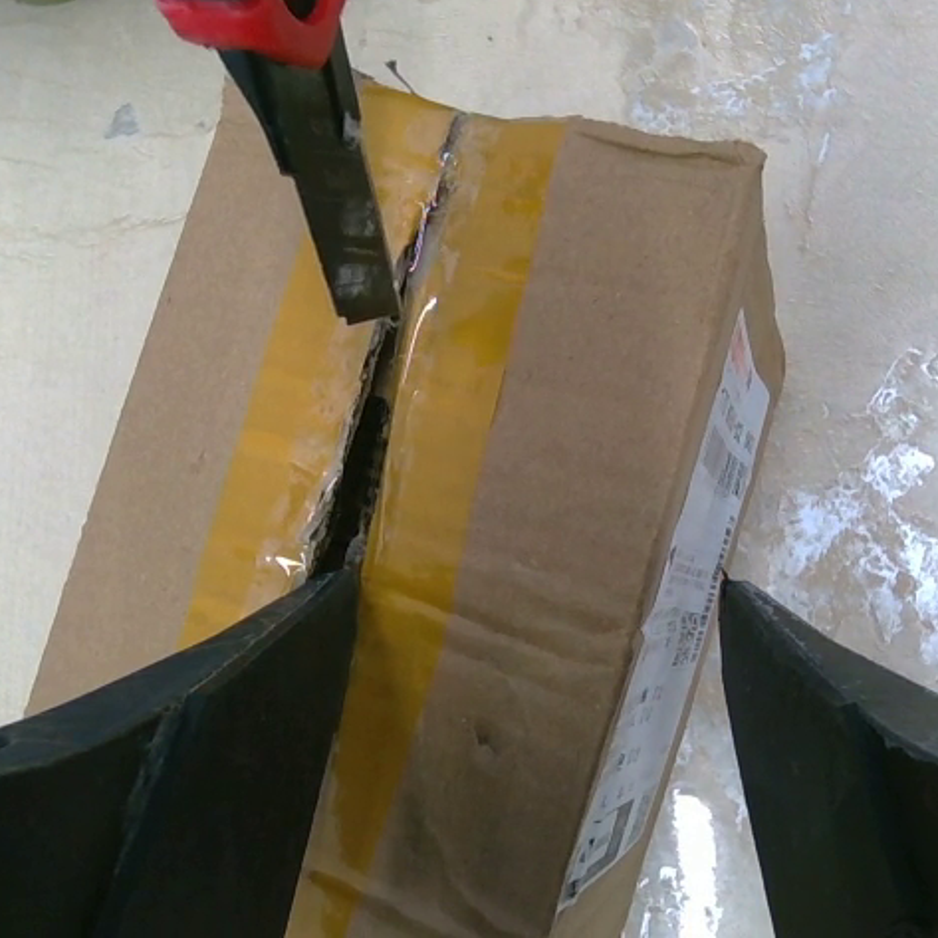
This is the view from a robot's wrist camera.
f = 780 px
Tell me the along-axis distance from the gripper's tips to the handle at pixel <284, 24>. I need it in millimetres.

11 mm

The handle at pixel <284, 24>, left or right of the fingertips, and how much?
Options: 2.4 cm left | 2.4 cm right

2.4 cm left

